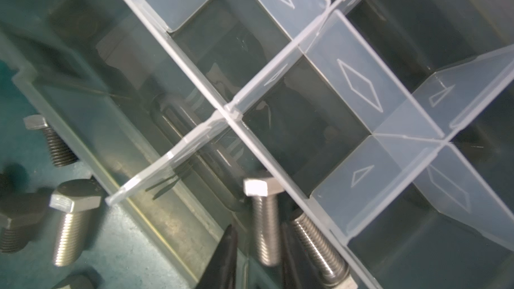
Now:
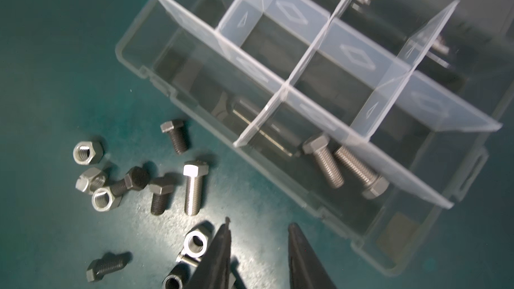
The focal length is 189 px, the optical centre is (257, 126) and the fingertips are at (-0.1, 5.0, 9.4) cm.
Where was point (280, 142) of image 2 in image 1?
[220, 175]
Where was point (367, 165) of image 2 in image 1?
[334, 249]
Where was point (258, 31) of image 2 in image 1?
out of view
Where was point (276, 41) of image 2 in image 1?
[245, 23]
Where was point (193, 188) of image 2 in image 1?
[66, 228]
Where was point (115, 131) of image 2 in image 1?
out of view
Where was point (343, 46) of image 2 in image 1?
[341, 63]
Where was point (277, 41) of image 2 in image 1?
[246, 24]
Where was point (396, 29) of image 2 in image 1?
[420, 51]
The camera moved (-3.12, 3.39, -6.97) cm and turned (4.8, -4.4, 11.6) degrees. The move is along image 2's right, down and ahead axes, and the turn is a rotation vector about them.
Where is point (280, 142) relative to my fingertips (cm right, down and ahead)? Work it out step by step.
Match in image 1: (220, 175)
Lens distortion: small
Without the rotation = (220, 175) rotated by (-4.8, 4.4, -11.6) degrees = (246, 197)
Disparity in y = 197 - 142 = 55 px
Pixels from centre = 197 - 126 = 71 px
Depth = (focal length × move down - pixels from centre × move ahead) / disparity = (189 × 3.39 - 71 × (-6.97)) / 55 = (640.71 - (-494.87)) / 55 = 1135.58 / 55 = 20.6 cm
Right of the camera ≈ 2.6 cm
Down from the camera ≈ 1.6 cm
From the fingertips = (right, down, depth) - fingertips = (2.6, 1.6, 20.6) - (-0.1, 5.0, 9.4) = (2.7, -3.4, 11.2) cm
Between the fingers? no
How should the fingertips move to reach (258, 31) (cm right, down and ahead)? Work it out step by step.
Match in image 1: out of view, so can't triangulate
Depth ≈ 20.9 cm
Right of the camera ≈ 0.2 cm
Down from the camera ≈ -9.9 cm
From the fingertips = (right, down, depth) - fingertips = (0.2, -9.9, 20.9) - (-0.1, 5.0, 9.4) = (0.3, -14.9, 11.5) cm
Between the fingers? no
